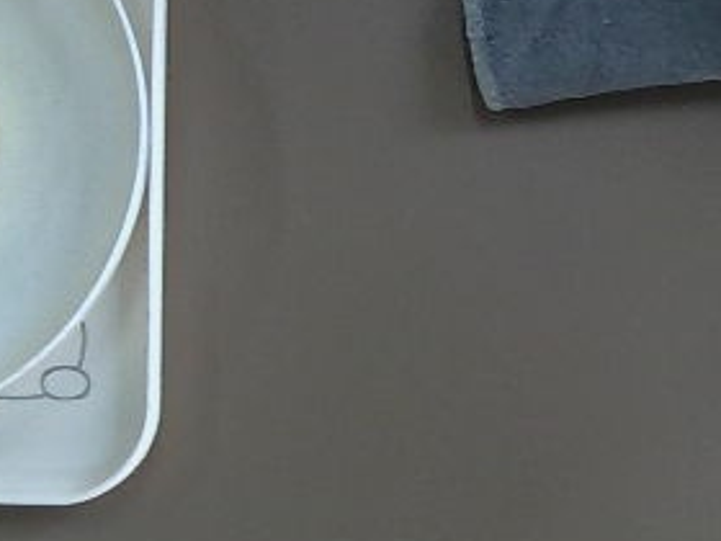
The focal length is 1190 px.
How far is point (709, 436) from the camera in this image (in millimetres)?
377

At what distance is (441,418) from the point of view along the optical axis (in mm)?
401

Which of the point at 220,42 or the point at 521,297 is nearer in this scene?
the point at 521,297

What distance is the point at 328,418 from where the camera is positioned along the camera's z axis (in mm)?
411

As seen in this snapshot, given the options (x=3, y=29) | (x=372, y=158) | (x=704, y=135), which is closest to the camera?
(x=704, y=135)

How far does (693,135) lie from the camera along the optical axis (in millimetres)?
390

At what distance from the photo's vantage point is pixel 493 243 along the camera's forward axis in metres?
0.404

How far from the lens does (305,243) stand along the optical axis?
0.420 m

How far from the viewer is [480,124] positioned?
0.410 meters

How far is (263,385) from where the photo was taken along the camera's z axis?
0.418 metres

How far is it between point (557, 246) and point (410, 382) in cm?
6.8

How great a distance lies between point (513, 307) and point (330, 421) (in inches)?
2.91

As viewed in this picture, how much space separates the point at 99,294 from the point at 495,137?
142 millimetres

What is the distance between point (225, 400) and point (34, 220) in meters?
0.094

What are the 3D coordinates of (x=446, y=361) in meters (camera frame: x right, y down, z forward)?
(0.029, 0.031, 0.403)

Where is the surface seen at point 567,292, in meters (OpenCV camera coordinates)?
(0.069, 0.007, 0.395)

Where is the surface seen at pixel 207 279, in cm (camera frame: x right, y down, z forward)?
(-5.3, 0.3, 42.8)

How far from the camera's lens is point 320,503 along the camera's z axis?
16.07 inches

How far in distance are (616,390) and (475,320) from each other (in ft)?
0.175

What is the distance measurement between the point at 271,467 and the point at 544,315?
0.108m

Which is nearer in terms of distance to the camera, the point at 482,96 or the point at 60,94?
the point at 482,96

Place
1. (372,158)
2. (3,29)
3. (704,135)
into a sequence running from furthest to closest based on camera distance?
1. (3,29)
2. (372,158)
3. (704,135)

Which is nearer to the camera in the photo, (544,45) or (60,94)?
(544,45)
